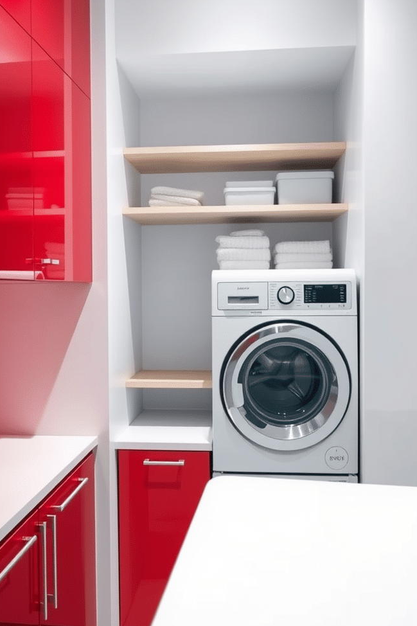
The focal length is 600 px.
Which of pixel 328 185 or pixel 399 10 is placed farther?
pixel 328 185

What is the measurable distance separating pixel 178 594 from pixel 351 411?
1.65m

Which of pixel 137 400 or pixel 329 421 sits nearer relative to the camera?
pixel 329 421

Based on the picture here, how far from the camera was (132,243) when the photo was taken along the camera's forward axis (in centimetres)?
288

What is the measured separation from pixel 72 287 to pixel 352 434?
48.5 inches

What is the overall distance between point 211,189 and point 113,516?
165 centimetres

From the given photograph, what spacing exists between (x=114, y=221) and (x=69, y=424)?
835mm

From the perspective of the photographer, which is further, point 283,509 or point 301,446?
point 301,446

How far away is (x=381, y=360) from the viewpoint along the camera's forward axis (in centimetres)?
233

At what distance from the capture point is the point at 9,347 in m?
2.35

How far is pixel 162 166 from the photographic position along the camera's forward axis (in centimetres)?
291

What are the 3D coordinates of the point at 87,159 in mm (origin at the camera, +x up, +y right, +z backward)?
(590, -464, -2298)

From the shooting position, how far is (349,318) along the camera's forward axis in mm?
2363

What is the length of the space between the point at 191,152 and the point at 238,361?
0.92 m

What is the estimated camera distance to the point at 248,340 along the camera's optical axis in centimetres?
241

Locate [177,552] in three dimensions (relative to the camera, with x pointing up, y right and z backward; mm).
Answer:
(-970, -129, -2435)

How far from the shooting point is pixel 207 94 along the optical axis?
9.91 feet

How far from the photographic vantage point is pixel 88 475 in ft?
7.23

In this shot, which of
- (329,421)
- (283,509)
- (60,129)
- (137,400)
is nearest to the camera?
(283,509)

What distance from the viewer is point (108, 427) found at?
234cm

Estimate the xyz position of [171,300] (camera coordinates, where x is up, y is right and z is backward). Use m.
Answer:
(0.06, -0.19, -3.10)

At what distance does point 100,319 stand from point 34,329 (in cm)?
27

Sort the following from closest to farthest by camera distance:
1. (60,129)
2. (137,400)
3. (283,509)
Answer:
1. (283,509)
2. (60,129)
3. (137,400)
